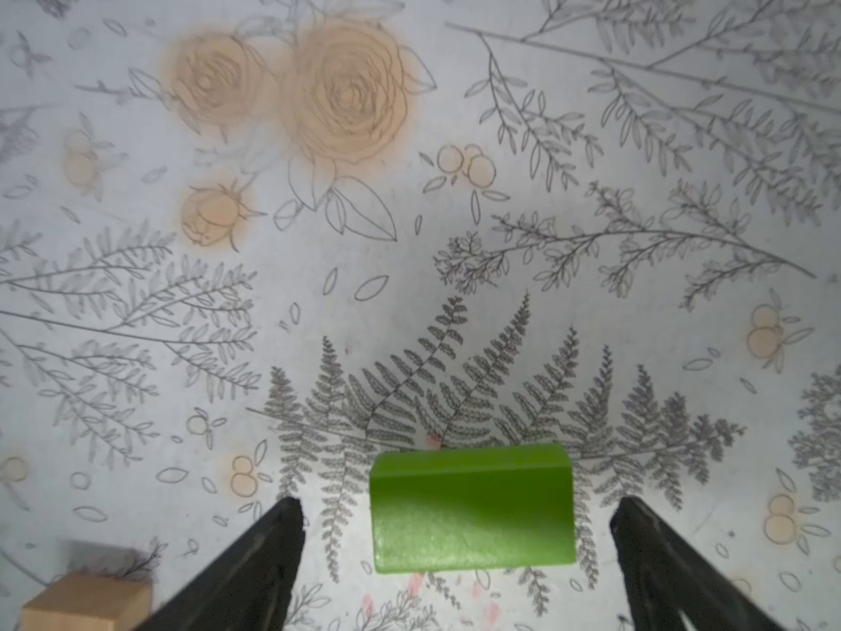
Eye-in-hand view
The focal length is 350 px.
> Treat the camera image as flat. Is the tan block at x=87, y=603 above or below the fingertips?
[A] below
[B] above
[A]
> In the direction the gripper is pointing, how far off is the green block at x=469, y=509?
8 millimetres.
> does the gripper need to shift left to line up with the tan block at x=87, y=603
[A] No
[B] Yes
[B]
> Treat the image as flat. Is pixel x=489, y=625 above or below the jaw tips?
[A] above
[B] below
[B]
